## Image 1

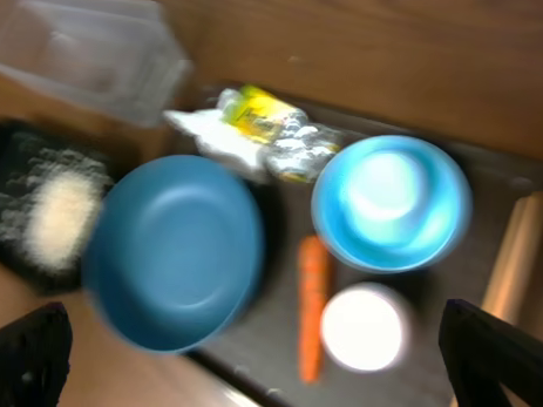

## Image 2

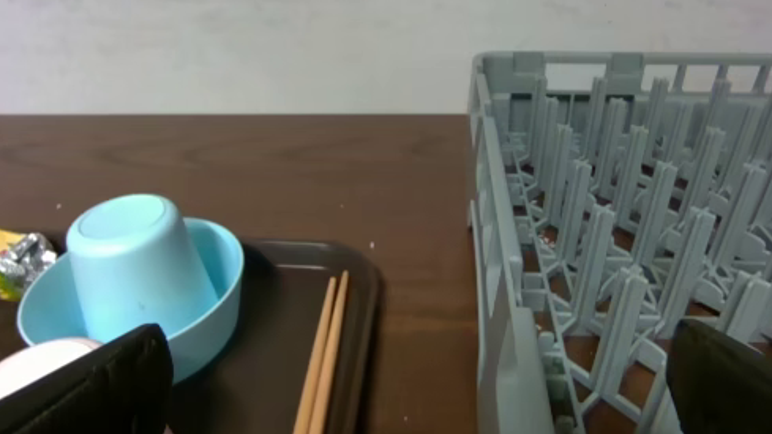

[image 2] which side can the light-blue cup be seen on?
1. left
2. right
1. left
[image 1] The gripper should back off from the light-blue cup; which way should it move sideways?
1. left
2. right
1. left
